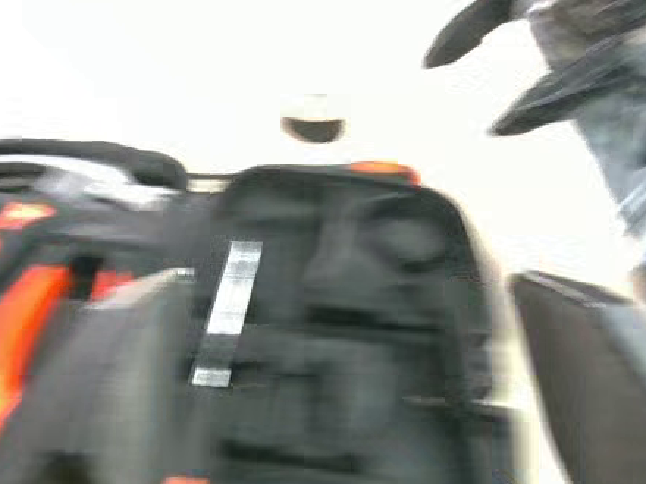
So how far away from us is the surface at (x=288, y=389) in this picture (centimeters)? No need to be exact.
Along the camera's viewing axis, the surface at (x=288, y=389) is 23cm out.
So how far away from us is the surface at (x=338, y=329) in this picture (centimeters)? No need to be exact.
Along the camera's viewing axis, the surface at (x=338, y=329) is 27cm out.
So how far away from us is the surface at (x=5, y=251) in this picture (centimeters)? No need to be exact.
Along the camera's viewing axis, the surface at (x=5, y=251) is 26cm out.
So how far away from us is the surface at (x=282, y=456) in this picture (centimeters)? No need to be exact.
Along the camera's viewing axis, the surface at (x=282, y=456) is 21cm out.
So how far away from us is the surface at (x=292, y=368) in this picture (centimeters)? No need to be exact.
Along the camera's viewing axis, the surface at (x=292, y=368) is 23cm out.
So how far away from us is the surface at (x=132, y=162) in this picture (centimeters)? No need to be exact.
Along the camera's viewing axis, the surface at (x=132, y=162) is 31cm out.
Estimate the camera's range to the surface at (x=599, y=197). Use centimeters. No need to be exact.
The distance from the camera to the surface at (x=599, y=197) is 38cm.
